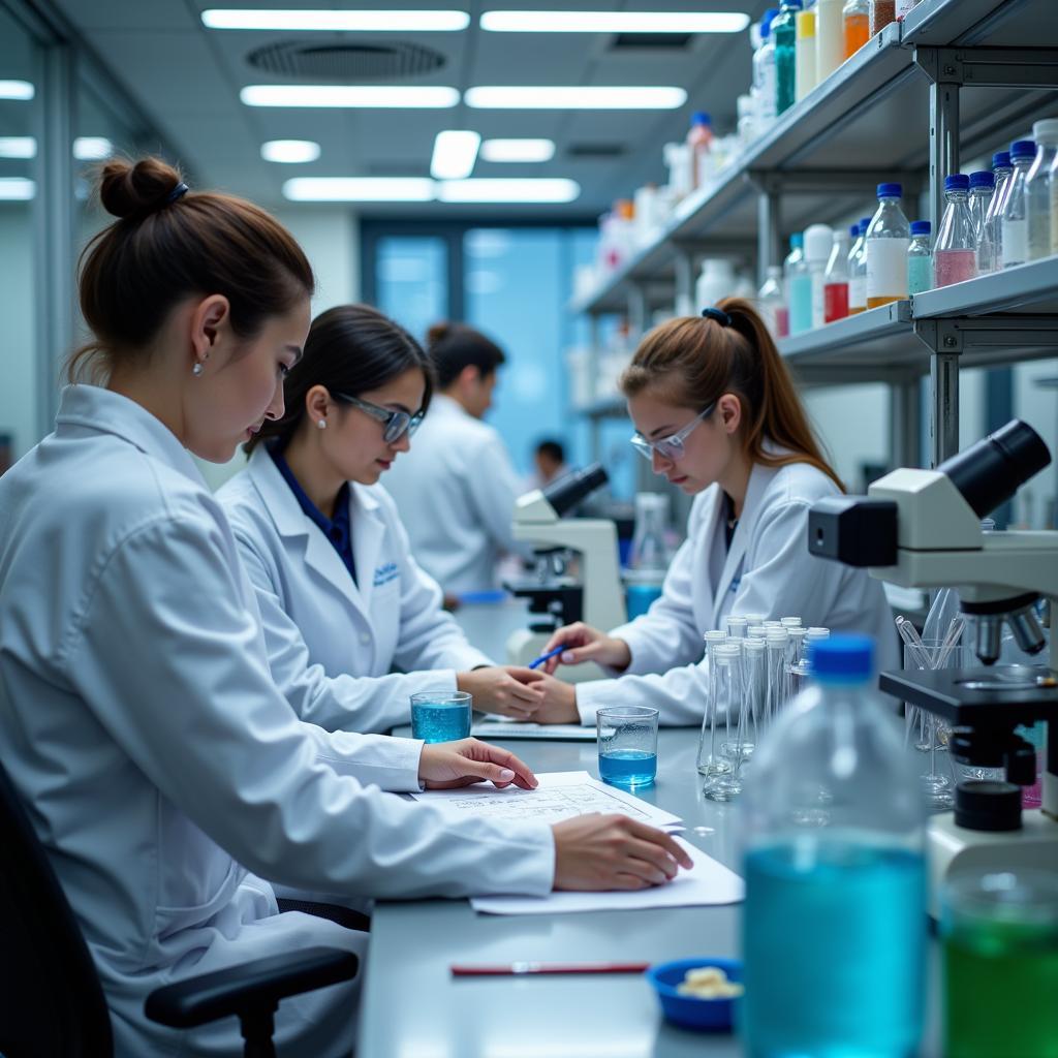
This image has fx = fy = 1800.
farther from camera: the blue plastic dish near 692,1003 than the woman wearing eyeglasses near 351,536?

Nope

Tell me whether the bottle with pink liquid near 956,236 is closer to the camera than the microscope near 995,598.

Nope

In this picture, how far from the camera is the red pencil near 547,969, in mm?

Estimated at 1517 mm.

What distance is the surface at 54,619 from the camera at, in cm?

The depth is 160.8 cm.

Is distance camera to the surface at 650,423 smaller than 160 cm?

Nope

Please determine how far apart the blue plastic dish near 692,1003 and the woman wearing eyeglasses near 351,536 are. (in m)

Close to 1.341 m.

